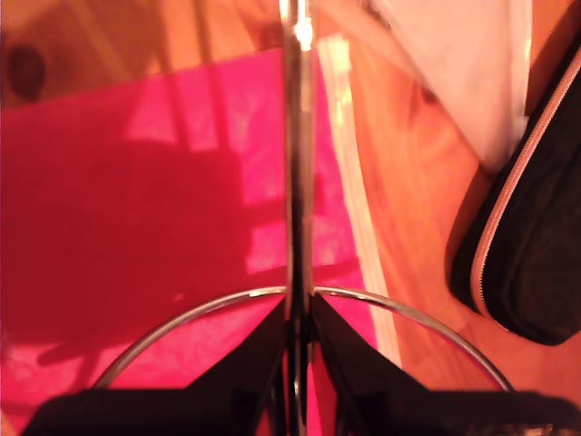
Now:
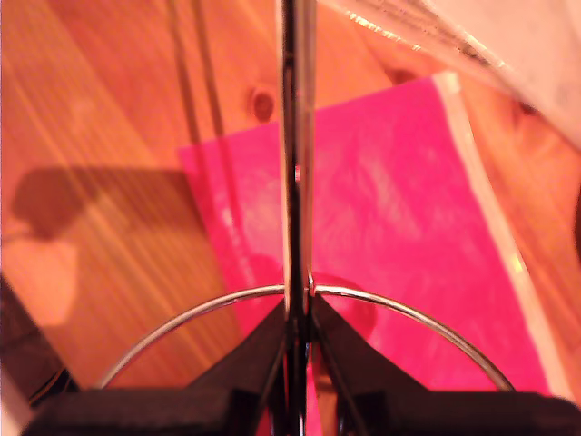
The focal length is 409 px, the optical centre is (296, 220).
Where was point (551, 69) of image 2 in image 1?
[469, 43]
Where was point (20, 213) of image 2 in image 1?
out of view
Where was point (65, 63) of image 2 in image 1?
out of view
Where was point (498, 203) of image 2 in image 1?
[372, 215]
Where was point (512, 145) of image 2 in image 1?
[401, 143]
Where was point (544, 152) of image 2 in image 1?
[435, 152]
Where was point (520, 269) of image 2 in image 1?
[381, 288]
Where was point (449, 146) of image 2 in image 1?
[325, 144]
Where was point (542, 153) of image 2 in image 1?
[433, 154]
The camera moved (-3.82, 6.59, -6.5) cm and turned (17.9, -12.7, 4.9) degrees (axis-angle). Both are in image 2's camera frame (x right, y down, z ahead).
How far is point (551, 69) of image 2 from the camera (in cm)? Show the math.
Match in image 1: (469, 43)
Lens distortion: small
Without the rotation = (469, 43) rotated by (-17.9, 12.7, -4.9) degrees = (555, 151)
Shift in y = 151 - 69 = 82 px
Pixels from centre = 151 - 220 = -69 px
Depth = (focal length * move down - pixels from centre * move ahead) / shift = (409 * 6.59 - (-69) * (-6.5)) / 82 = (2695.31 - 448.5) / 82 = 2246.81 / 82 = 27.4 cm
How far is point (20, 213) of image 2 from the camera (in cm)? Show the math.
Match in image 1: out of view, so can't triangulate
Estimated depth ~ 19.7 cm
